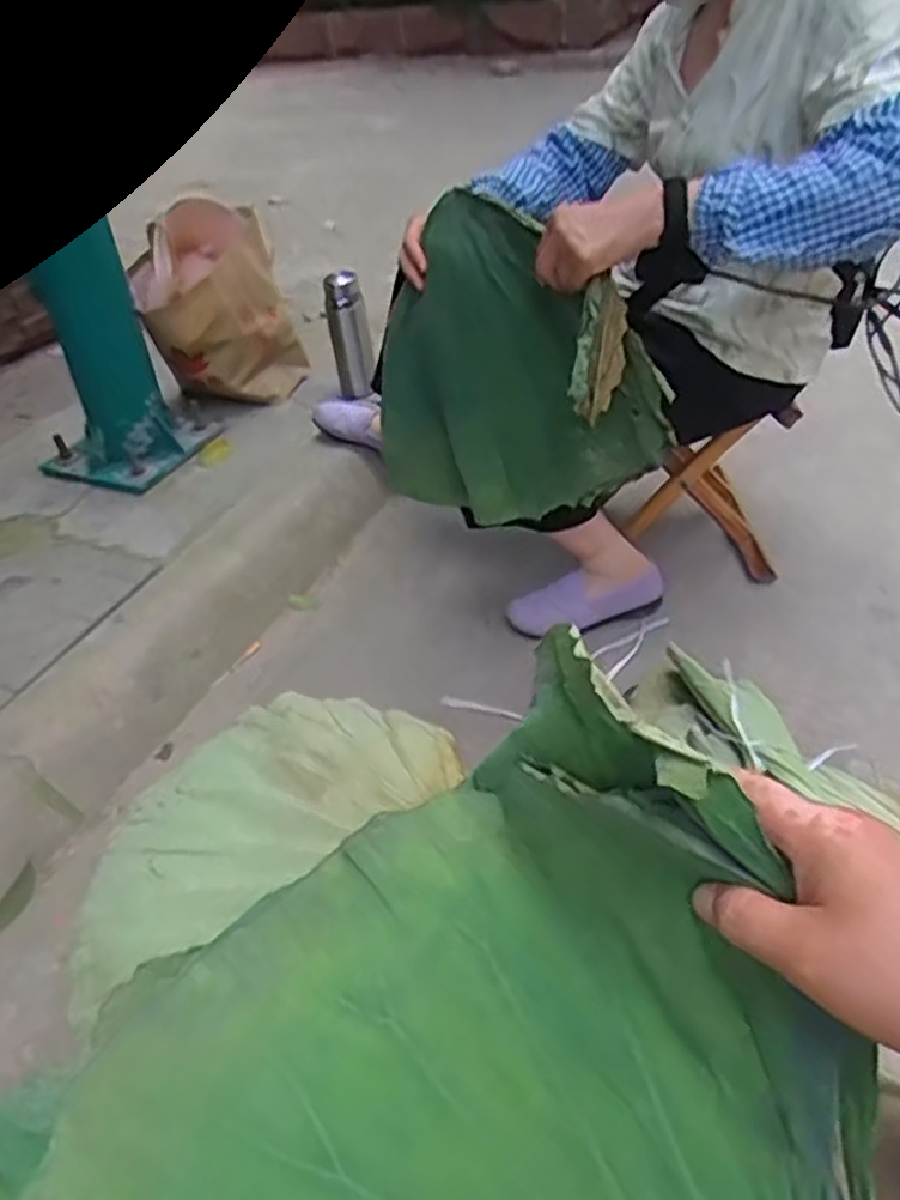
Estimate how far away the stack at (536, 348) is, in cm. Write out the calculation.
Edges: (487, 195), (487, 528)
Real span ≈ 39.2 cm
Span in pixels = 528 - 195 = 333 px
Focal length ≈ 860 px
Distance = focal length × real span / span in pixels = 860 × 39.2 / 333 = 101.2 cm
